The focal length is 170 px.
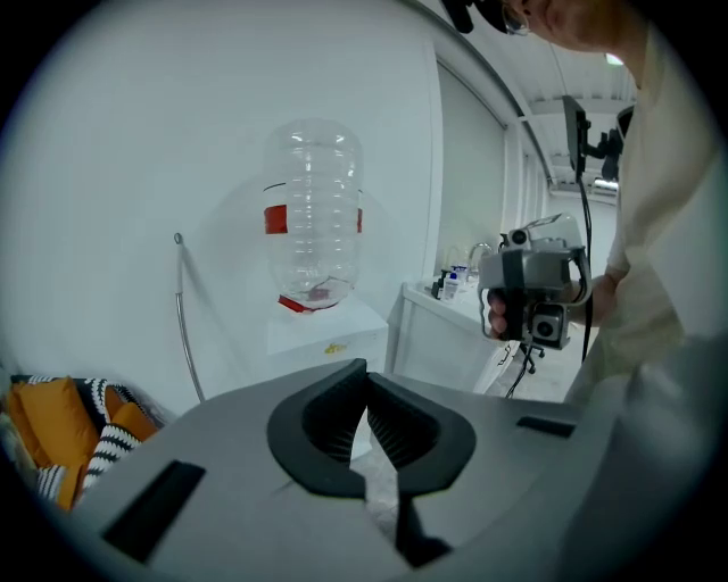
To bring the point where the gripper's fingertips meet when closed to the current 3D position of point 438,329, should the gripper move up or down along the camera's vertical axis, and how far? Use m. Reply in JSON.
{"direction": "down", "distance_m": 0.130}

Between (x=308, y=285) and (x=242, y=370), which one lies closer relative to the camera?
(x=308, y=285)

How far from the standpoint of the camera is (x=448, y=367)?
68.4 cm

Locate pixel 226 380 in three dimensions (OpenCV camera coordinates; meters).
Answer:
(-0.576, 0.385, 0.549)

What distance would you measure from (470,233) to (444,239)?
0.431m

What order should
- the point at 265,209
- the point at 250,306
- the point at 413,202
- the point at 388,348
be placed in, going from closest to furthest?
the point at 265,209 → the point at 250,306 → the point at 413,202 → the point at 388,348

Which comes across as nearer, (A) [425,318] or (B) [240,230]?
(B) [240,230]

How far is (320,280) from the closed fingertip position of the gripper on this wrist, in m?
0.320

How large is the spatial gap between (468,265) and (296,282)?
1036 millimetres

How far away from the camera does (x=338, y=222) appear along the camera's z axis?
1.195 ft

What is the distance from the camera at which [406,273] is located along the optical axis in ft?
2.828

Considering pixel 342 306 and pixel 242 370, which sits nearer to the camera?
pixel 342 306

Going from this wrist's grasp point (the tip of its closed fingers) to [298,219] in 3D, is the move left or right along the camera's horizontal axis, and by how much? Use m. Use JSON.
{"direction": "left", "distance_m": 0.144}

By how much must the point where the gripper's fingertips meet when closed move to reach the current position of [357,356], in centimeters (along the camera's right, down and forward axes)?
(-2.9, 12.5, 31.8)

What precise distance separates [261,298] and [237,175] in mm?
411

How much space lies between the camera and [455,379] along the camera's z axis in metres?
0.656

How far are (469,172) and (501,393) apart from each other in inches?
71.86

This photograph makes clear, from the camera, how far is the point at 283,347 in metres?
0.337

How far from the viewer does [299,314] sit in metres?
0.432

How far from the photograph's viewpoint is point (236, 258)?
0.472 metres

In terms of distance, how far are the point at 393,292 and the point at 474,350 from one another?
0.451m

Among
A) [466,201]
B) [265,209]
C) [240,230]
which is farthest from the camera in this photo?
[466,201]

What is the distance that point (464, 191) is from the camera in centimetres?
117.3

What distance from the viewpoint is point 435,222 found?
85.9 cm

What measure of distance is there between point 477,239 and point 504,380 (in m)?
1.315

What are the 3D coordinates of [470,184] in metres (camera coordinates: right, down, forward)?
(0.876, -0.868, 1.192)

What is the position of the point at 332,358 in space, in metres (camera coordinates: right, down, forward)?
(-0.079, 0.170, 0.390)
